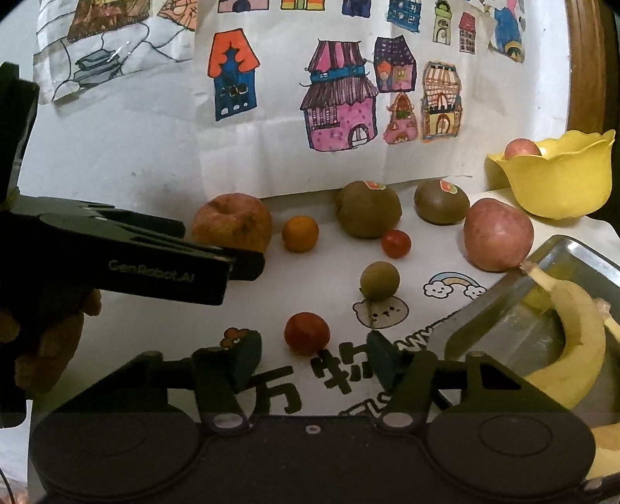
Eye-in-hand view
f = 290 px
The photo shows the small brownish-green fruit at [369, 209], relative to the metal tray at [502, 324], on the left.
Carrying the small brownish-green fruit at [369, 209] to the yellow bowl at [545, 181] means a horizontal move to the right in the frame.
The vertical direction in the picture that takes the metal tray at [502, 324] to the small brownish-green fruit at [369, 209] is up.
